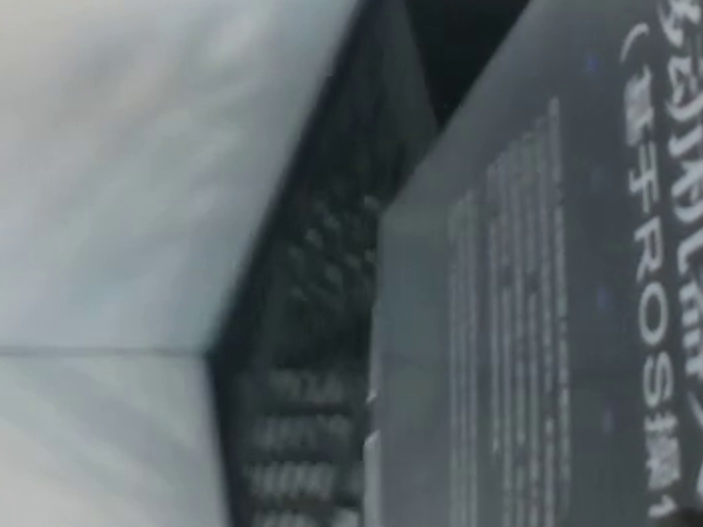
What's the straight distance from pixel (57, 263) over to pixel (339, 285)? Give it in inches. Digits only.
Answer:
5.7
Along the viewing direction, how far away is pixel (207, 109)? Give it in inches. Digits only.
Answer:
18.8
how far away is the stand at (309, 389) from pixel (33, 477)
Give it in inches. Digits only.
Answer:
6.0
So how much further back is pixel (189, 227) than pixel (43, 115), then? Give it in inches. Digits only.
Answer:
3.0
Looking at this photo, is the stand at (309, 389) farther from the camera than pixel (163, 309)? Write 1 for yes and 0 for no.
Answer:
0
